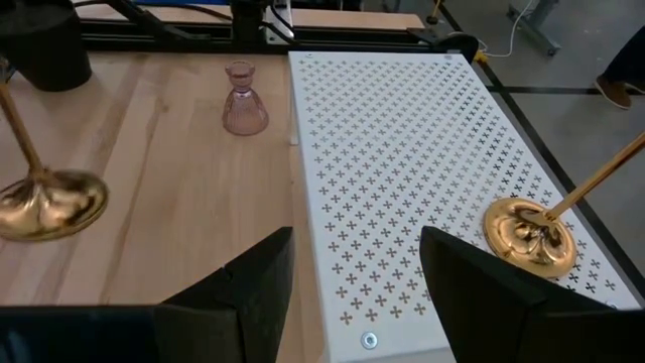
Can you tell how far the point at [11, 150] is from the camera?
41.5 cm

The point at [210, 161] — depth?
43.5 cm

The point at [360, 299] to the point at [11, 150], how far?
48.8 cm

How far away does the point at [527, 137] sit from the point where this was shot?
184.1 cm

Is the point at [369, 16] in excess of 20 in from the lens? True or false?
true

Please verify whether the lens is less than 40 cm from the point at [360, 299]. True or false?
true

